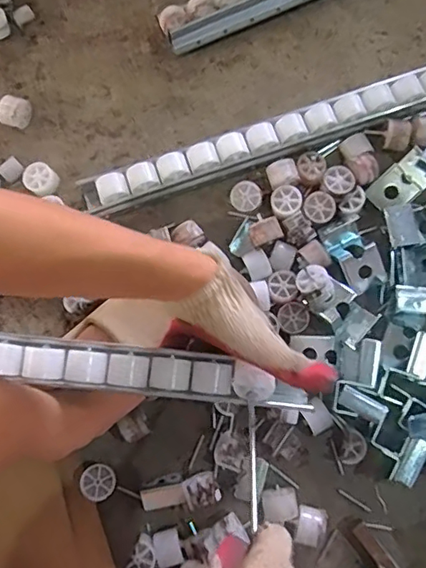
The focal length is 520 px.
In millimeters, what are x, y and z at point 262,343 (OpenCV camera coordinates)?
(37, 44, 395)

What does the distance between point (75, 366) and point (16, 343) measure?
0.05m

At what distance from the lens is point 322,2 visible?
25.37 inches

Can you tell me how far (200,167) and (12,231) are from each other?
313 mm

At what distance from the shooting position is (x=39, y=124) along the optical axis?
2.104 ft

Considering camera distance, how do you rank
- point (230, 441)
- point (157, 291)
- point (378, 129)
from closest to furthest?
point (157, 291)
point (230, 441)
point (378, 129)

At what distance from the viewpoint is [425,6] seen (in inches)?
25.48

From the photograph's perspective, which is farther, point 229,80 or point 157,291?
point 229,80

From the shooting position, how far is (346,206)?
58.4cm

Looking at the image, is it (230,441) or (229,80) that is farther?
(229,80)

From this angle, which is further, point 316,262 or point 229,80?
point 229,80

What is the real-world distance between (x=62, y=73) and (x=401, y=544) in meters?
0.67

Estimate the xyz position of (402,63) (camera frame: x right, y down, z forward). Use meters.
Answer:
(0.237, -0.275, 0.637)

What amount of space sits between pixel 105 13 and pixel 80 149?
0.19 m

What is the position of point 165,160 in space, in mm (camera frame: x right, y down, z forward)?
(-53, -139, 581)

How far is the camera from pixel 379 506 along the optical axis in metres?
0.55

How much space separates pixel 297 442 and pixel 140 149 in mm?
383

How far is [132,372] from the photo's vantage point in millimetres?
446

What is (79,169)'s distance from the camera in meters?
0.63

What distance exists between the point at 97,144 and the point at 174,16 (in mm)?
176

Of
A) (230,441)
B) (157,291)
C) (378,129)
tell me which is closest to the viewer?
(157,291)

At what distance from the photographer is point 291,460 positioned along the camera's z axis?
0.56 metres

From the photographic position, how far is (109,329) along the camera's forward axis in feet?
1.65
